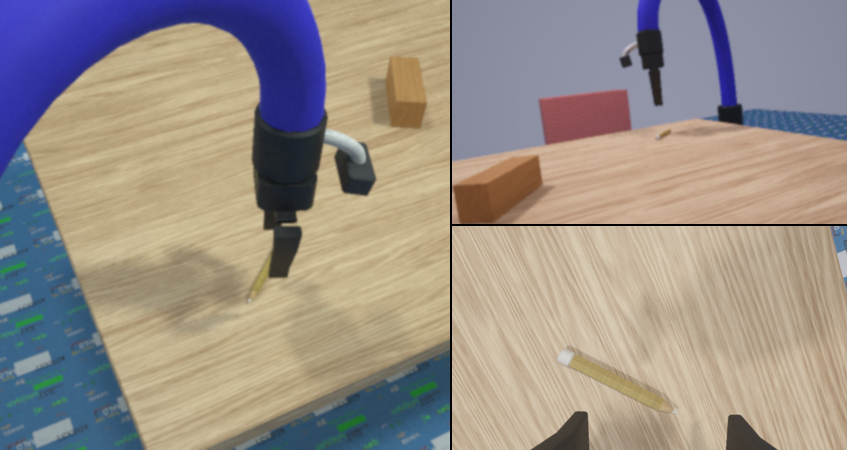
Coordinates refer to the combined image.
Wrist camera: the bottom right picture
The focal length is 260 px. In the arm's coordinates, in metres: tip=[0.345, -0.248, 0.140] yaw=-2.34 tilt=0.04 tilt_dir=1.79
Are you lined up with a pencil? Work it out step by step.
Pencil: pixel (614, 381)
Where the gripper would land: (660, 373)
Gap right in the picture ≈ -0.033 m
Gap up in the picture ≈ -0.003 m
Picture right, in the arm's axes = (cos(yaw), sin(yaw)) = (cos(-2.34), sin(-2.34)) = (-0.696, -0.718)
Picture up, in the arm's axes = (-sin(yaw), cos(yaw)) = (0.718, -0.696)
Move = gap right · picture right + gap up · picture up = -0.033 · (-0.696, -0.718) + (-0.003) · (0.718, -0.696) = (0.021, 0.026) m
New position = tip + move = (0.345, -0.248) + (0.021, 0.026) = (0.366, -0.222) m
Length of the move = √(0.021² + 0.026²) = 0.033 m
Lined up (within 0.02 m)? 0.033 ≥ 0.02, so no
